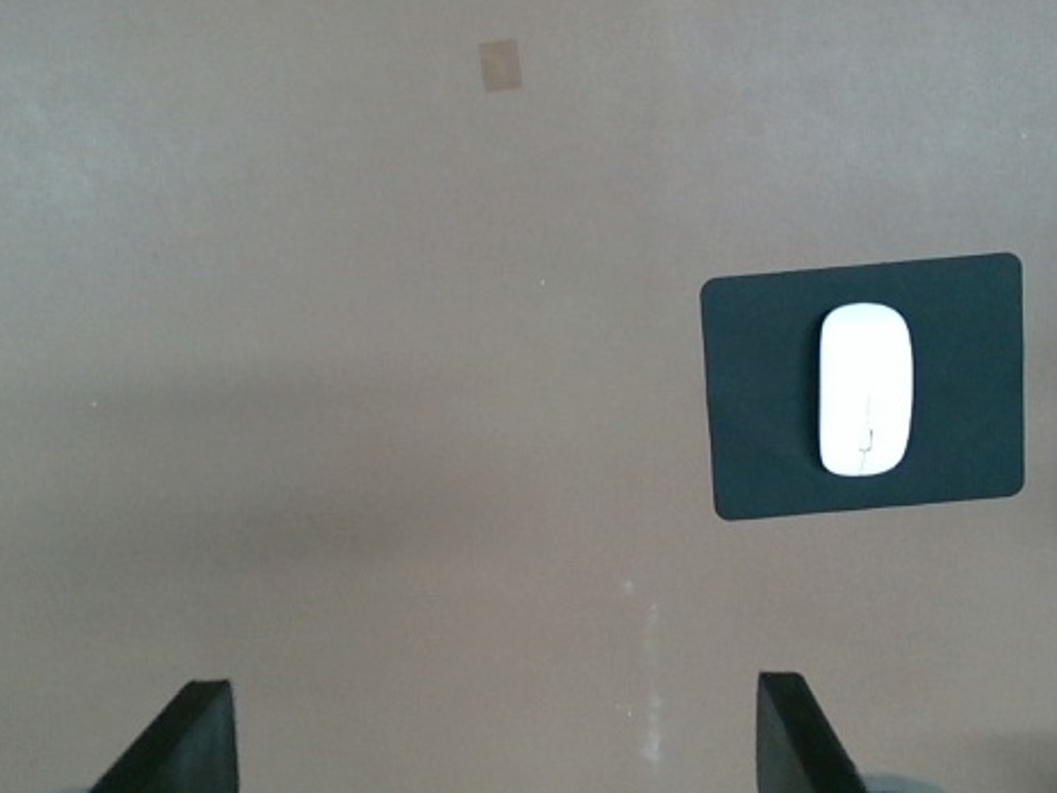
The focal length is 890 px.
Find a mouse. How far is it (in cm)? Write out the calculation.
Position in the image: (864, 358)
Opposite edges: (865, 304), (865, 475)
Size in the image = 475 - 304 = 171 px
Real size: about 11.0 cm
Depth = focal length * real size / size in the image = 890 * 11.0 / 171 = 57.3 cm
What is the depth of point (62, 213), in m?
0.560
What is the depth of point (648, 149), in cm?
55.2
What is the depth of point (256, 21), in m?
0.542
